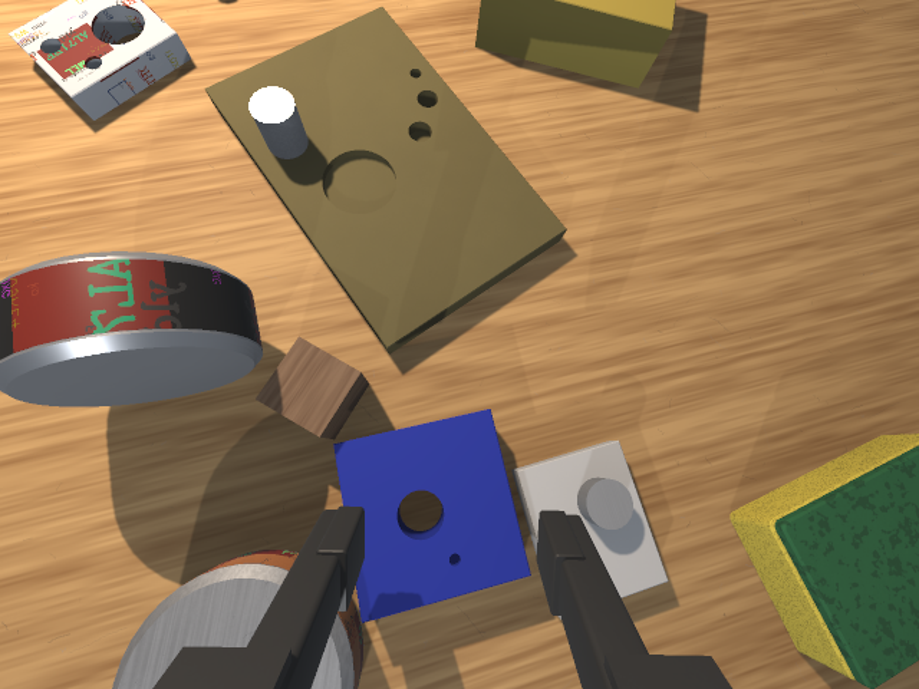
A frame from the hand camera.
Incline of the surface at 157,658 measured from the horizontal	0 degrees
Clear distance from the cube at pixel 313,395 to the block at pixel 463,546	0.5 centimeters
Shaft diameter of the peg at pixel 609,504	2.1 centimeters
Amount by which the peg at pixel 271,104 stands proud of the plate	2.6 centimeters
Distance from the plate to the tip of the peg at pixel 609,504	1.2 centimeters
